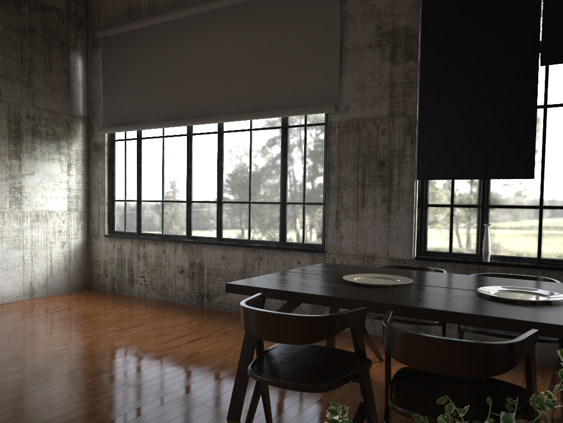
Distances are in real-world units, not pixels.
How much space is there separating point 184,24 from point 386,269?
5.07 metres

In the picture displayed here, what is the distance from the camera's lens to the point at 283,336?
2.68m

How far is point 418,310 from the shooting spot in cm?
283

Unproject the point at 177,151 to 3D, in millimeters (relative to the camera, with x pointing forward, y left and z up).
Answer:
(7708, 1648, 1201)

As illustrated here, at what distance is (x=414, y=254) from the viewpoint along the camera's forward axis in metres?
5.77

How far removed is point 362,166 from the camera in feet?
19.6

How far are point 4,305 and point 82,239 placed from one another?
1723 mm

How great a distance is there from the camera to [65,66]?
26.8 ft

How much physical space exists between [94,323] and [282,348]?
12.7 feet

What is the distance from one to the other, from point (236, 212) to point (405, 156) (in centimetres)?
263

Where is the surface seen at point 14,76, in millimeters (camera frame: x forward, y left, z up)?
(7453, 4082, 2305)

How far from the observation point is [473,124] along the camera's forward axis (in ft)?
17.4

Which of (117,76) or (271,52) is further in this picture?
(117,76)

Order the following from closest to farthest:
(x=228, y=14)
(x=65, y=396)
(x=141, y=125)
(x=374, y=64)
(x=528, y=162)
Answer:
(x=65, y=396) → (x=528, y=162) → (x=374, y=64) → (x=228, y=14) → (x=141, y=125)

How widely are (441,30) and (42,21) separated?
6.19 m

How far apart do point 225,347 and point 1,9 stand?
19.9ft

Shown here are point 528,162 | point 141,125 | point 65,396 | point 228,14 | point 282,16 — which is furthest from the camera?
point 141,125

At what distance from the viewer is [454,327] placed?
547 centimetres

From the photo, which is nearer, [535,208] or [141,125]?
[535,208]

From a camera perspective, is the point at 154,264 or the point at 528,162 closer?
the point at 528,162

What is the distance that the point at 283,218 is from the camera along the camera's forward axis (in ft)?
22.0

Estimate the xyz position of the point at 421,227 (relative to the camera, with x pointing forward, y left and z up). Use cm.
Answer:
(569, -164, 0)

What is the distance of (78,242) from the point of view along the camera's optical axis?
853cm
